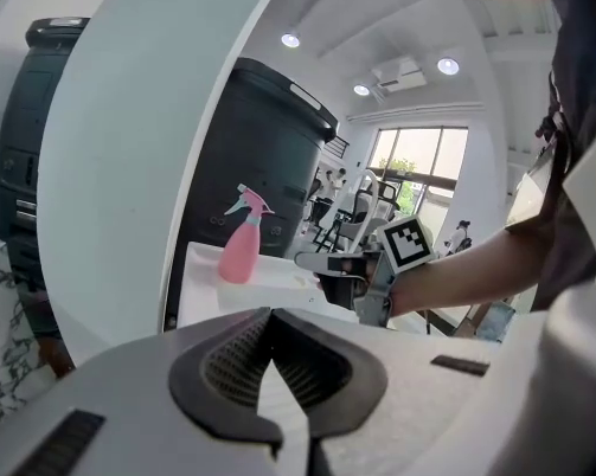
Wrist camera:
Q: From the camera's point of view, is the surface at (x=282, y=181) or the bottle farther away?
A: It's the surface at (x=282, y=181).
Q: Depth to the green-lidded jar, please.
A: I can't spot any green-lidded jar.
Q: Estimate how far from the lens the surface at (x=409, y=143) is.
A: Maybe 4.883m.
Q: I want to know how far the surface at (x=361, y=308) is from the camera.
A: About 0.245m.
